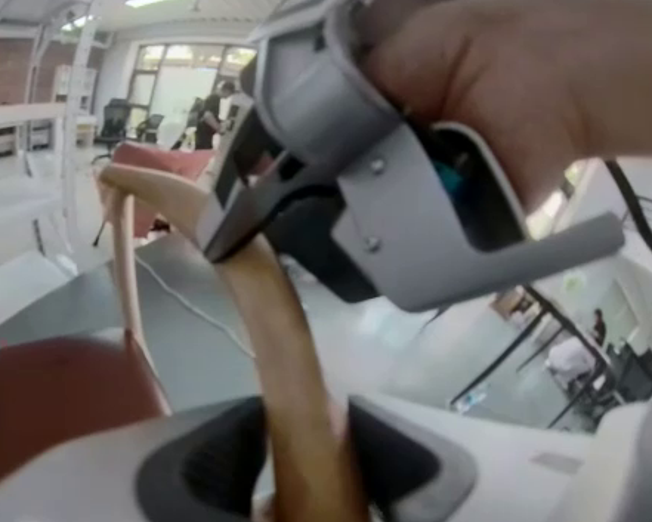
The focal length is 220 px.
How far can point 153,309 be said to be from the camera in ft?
2.394

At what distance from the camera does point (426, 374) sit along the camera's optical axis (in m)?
1.107

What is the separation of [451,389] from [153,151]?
202.7 centimetres

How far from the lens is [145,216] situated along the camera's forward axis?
1.050 meters

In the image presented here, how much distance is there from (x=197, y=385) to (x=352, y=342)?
0.758 m

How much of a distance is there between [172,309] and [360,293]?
0.934 m

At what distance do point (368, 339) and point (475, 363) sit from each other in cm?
99.2

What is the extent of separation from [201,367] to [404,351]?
41.98 inches

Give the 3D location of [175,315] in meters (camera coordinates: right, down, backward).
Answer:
(-0.607, 0.212, -0.761)

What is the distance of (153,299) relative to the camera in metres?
0.768

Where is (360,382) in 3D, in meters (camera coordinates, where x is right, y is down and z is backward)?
(0.158, 0.526, -0.886)

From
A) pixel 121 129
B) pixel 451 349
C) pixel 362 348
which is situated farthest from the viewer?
pixel 121 129

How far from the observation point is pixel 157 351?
60.4 cm

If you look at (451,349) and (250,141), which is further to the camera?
(451,349)

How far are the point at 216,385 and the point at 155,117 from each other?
5.113m

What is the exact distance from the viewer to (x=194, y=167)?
3.792 feet

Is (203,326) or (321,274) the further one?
(203,326)

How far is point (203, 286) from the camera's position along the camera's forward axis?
0.974 meters

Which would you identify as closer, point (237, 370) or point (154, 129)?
point (237, 370)

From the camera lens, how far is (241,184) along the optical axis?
104mm

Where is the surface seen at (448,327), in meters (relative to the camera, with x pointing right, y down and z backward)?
(1.048, 0.540, -1.727)

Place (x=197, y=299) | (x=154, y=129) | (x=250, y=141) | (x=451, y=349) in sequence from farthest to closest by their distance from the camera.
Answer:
(x=154, y=129), (x=451, y=349), (x=197, y=299), (x=250, y=141)

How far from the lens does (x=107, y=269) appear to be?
0.763 meters
